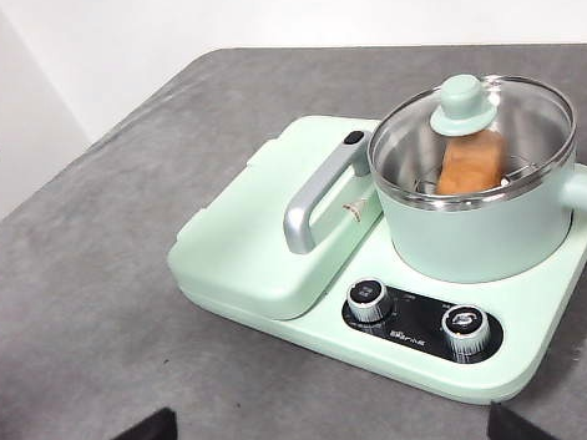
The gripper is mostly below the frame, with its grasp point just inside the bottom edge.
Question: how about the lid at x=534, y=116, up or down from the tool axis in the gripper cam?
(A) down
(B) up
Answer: B

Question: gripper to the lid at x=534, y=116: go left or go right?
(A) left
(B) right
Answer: B

